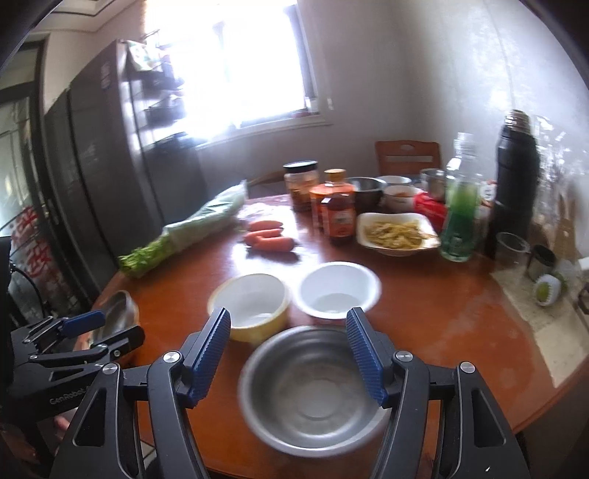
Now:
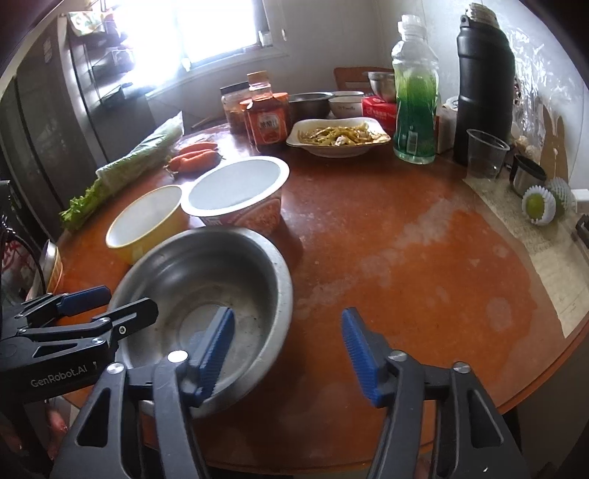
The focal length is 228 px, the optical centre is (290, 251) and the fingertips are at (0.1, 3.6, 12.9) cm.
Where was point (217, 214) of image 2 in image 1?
[334, 318]
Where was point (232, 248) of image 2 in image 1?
[342, 343]
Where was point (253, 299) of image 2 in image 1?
[355, 378]
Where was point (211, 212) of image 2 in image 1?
[328, 315]
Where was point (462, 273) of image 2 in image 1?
[485, 353]
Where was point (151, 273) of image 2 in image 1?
[274, 356]
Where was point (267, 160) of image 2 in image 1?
[358, 269]
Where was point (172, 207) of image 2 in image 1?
[278, 298]
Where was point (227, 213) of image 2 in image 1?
[342, 318]
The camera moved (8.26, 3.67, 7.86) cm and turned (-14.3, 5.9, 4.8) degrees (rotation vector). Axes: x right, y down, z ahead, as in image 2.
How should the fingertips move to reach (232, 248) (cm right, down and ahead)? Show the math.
Same point in image 1: (342, 343)
Lens distortion: too large to triangulate
Depth: about 16.9 cm
Right of the camera = (x - centre x) * depth / focal length = (232 - 290) * 16.9 / 228 = -4.3 cm
Down from the camera = (y - centre y) * depth / focal length = (248 - 251) * 16.9 / 228 = -0.2 cm
Offset = (right, down, depth) - fingertips = (-4.3, -0.2, 16.9) - (0.1, 3.6, 12.9) = (-4.4, -3.8, 4.0) cm
Between the fingers? no
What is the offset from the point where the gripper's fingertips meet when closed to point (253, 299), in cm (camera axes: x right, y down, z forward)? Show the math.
Same point in image 1: (355, 378)
Lens distortion: too large to triangulate
Depth: about 16.6 cm
Right of the camera = (x - centre x) * depth / focal length = (253 - 290) * 16.6 / 228 = -2.7 cm
Down from the camera = (y - centre y) * depth / focal length = (299 - 251) * 16.6 / 228 = 3.5 cm
Offset = (right, down, depth) - fingertips = (-2.7, 3.5, 16.6) - (0.1, 3.6, 12.9) = (-2.8, -0.1, 3.7) cm
Between the fingers? no
